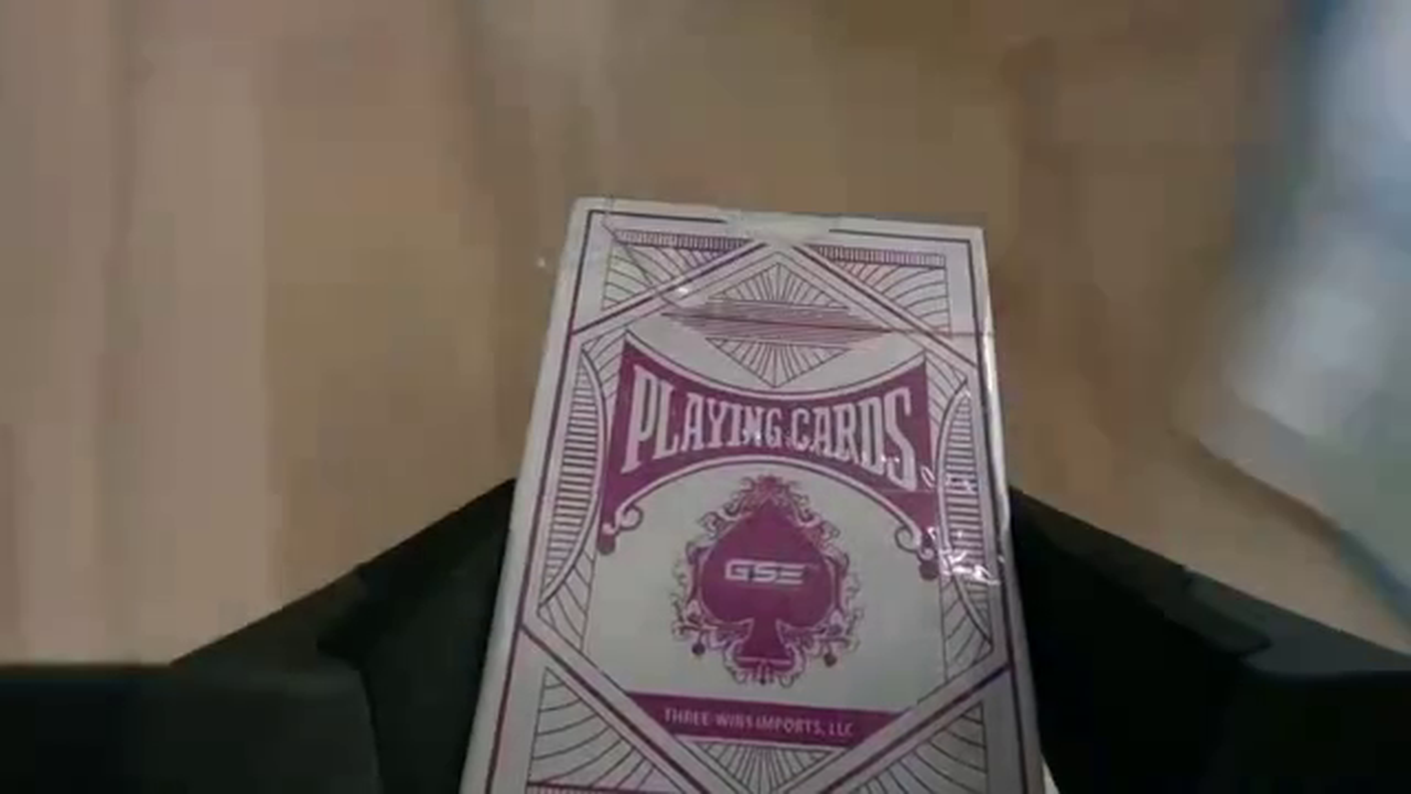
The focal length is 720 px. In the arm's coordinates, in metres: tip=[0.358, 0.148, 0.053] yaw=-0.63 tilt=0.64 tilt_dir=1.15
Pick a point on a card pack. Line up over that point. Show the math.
Card pack: at (759, 561)
Spot straight below the gripper: (772, 520)
Offset right in the picture: about 0.000 m
Offset up in the picture: about -0.006 m
Picture right, in the arm's axes = (cos(yaw), sin(yaw)) = (cos(-0.63), sin(-0.63)) = (0.808, -0.589)
Picture up, in the arm's axes = (-sin(yaw), cos(yaw)) = (0.589, 0.808)
Move = offset right * picture right + offset up * picture up = 0.000 * (0.808, -0.589) + (-0.006) * (0.589, 0.808) = (-0.004, -0.005) m
Target = tip + move = (0.358, 0.148) + (-0.004, -0.005) = (0.354, 0.143) m
Distance to move = sqrt((-0.004)^2 + (-0.005)^2) = 0.006 m
Lined up before moving (within 0.02 m)? 0.006 < 0.02, so yes
